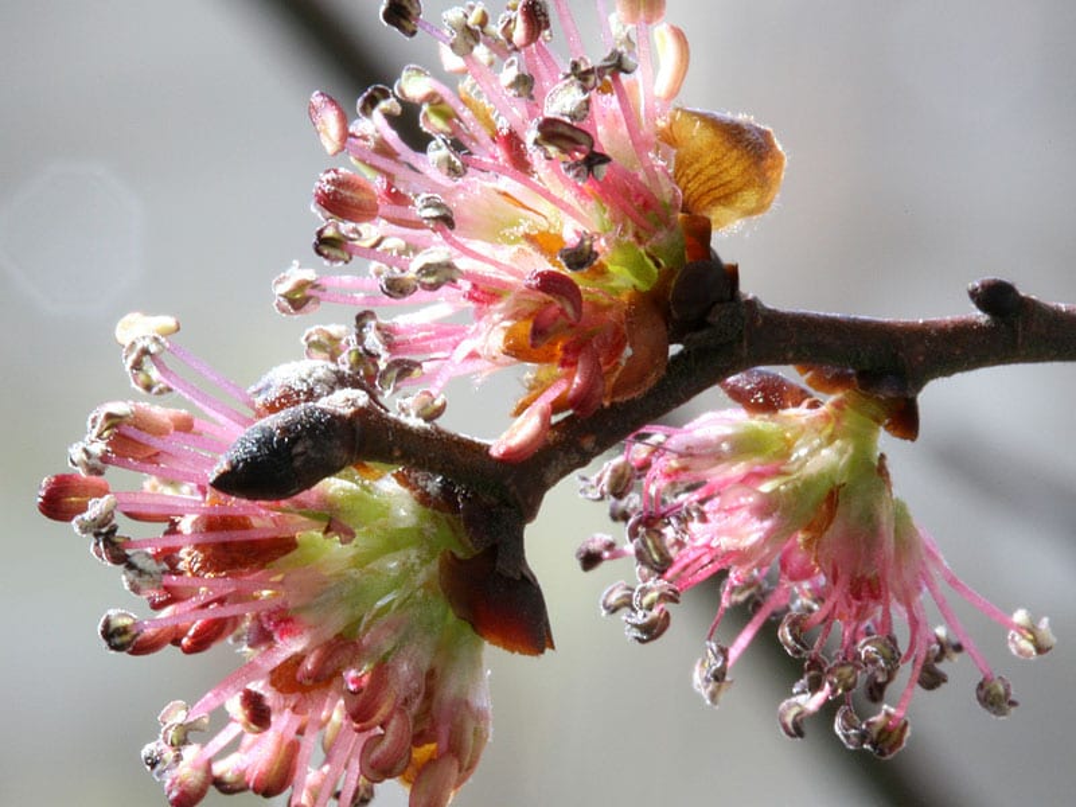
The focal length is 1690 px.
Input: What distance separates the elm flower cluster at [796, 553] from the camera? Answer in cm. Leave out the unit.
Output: 4.9
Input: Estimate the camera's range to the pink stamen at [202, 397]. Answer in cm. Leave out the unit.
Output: 4.3
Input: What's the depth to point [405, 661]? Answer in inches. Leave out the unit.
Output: 1.7
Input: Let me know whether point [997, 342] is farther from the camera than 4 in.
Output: no
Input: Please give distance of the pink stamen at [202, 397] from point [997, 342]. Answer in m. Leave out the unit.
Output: 0.022
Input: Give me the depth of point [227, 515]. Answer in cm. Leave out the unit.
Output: 4.3
